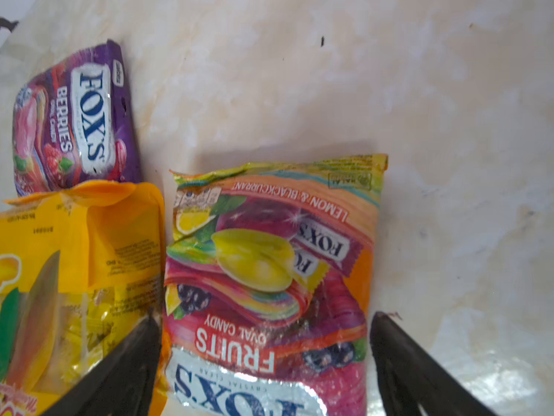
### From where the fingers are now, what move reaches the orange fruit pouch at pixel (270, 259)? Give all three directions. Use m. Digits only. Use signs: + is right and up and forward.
0.005, 0.001, 0.033

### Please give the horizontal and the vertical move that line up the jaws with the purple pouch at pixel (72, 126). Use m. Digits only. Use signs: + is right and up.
-0.160, 0.033

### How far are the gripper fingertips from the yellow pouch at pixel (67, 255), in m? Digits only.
0.132

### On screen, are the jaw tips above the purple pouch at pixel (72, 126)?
no

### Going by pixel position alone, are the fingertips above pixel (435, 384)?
yes

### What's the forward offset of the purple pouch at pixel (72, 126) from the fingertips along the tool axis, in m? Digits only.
0.152

